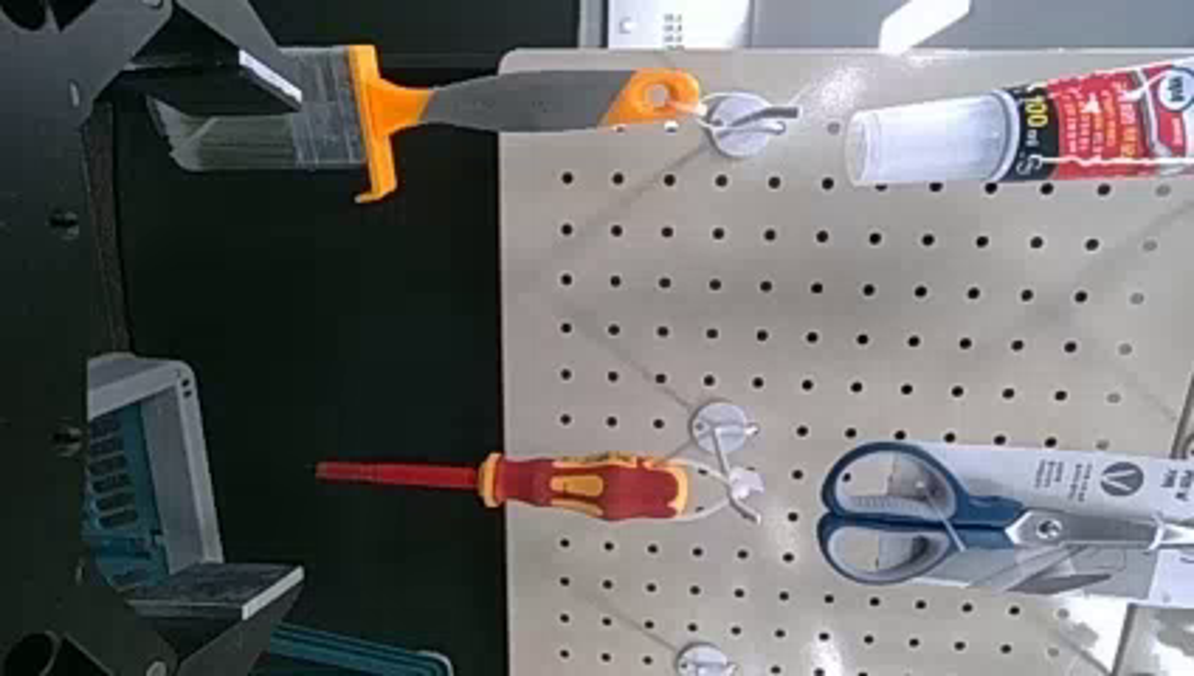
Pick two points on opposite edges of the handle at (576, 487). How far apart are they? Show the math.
Physical size ≈ 9.8 cm
Edge pixels: (480, 487), (685, 487)
Size in pixels = 685 − 480 = 205 px
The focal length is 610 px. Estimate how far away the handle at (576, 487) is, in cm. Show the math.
Depth = focal length × physical size ÷ size in pixels = 610 × 9.8 ÷ 205 = 29.2 cm
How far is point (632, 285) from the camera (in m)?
0.36
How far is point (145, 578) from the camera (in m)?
0.28
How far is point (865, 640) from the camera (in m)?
0.41
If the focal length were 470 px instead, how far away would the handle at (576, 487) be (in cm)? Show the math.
Depth = focal length × physical size ÷ size in pixels = 470 × 9.8 ÷ 205 = 22.5 cm
